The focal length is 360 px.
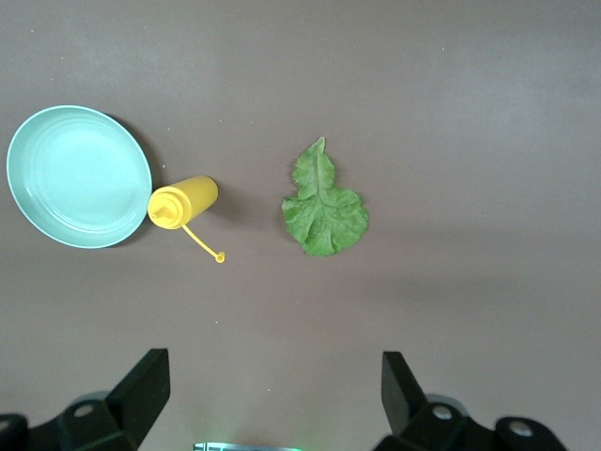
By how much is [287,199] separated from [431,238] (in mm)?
225

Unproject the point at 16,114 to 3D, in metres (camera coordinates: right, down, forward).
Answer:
(-0.401, -0.158, 0.503)

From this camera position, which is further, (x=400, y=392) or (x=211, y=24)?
(x=211, y=24)

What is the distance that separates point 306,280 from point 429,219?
0.208 metres

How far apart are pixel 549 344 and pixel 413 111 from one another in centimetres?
44.7

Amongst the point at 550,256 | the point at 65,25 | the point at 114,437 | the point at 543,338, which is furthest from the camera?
the point at 543,338

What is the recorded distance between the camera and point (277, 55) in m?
0.485

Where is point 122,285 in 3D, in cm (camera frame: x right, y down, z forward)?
(-28.4, 9.1, 56.8)

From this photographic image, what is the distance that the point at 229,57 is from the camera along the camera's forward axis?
485 mm

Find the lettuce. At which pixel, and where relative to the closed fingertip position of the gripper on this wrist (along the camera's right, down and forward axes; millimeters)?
(324, 206), offset (42, -90, 364)

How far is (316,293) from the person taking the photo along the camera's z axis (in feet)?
1.877

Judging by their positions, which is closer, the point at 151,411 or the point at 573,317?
the point at 151,411

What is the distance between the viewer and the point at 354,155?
1.702ft

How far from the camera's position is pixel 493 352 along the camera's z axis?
0.600 meters

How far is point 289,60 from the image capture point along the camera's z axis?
0.487 m

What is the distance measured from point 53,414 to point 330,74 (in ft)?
2.378

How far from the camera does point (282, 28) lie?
1.564 feet

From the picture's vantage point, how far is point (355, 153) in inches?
20.40
